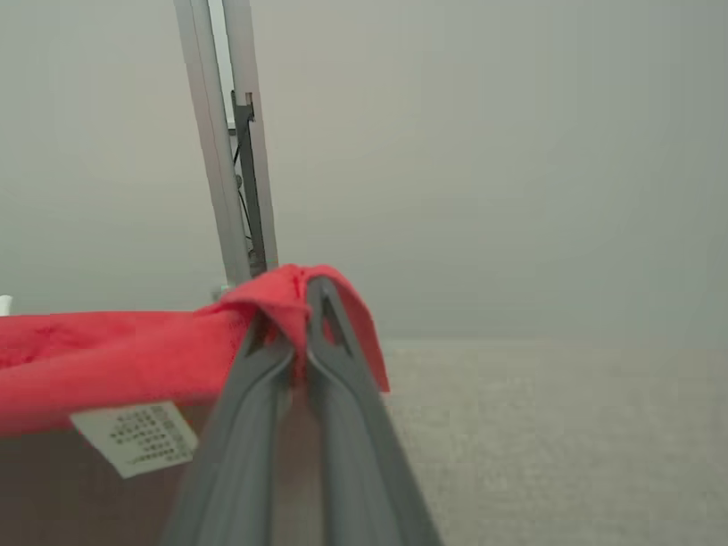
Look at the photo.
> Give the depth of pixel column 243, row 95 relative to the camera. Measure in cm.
That's 50.6 cm.
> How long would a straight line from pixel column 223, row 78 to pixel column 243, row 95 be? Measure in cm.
Straight line: 2.9 cm.
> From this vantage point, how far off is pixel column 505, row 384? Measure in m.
Roughly 0.307 m from the viewpoint.
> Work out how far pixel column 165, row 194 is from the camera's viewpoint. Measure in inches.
Roughly 21.3 in.
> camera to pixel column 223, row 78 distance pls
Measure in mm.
It's roughly 498 mm from the lens.
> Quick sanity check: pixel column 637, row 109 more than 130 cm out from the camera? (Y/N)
N
